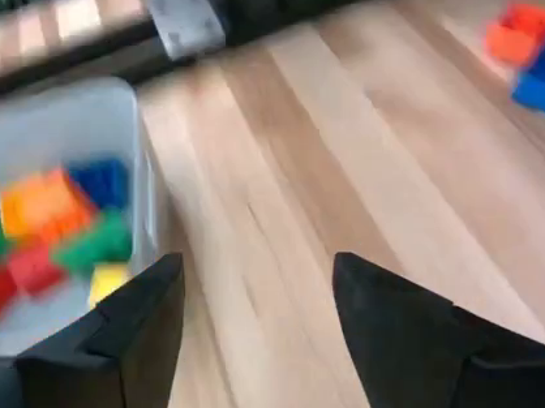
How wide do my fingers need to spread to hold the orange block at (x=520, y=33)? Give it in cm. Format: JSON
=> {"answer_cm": 4.3}
